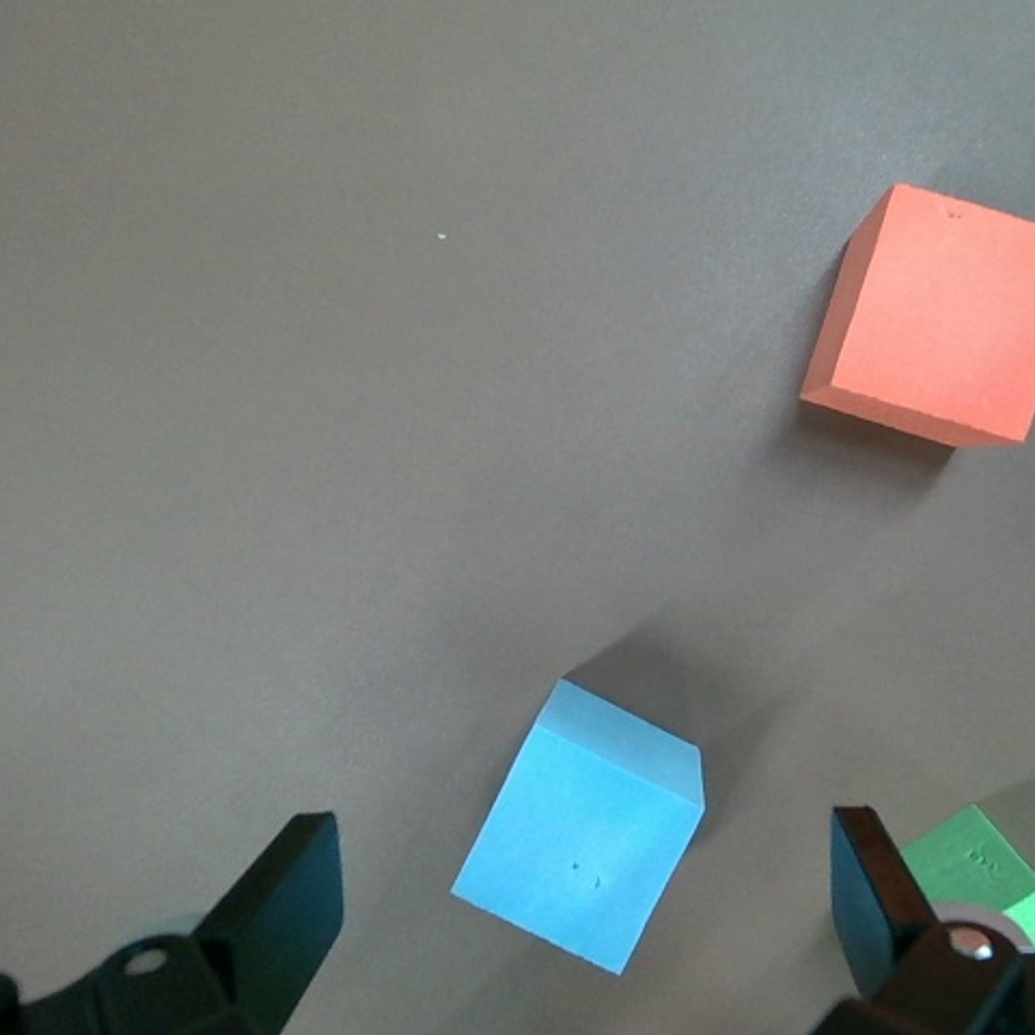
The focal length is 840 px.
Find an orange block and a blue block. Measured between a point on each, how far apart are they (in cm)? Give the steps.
Orange block: at (954, 290), depth: about 24.1 cm
Blue block: at (596, 813), depth: about 25.6 cm
Difference in the image plane: about 18.8 cm
Depth difference = 25.6 - 24.1 = 1.5 cm
Straight-line distance = sqrt(difference in the image plane^2 + depth difference^2) = sqrt(18.8^2 + 1.5^2) = 18.9 cm
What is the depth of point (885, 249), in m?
0.241
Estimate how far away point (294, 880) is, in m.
0.129
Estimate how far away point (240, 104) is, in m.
0.304
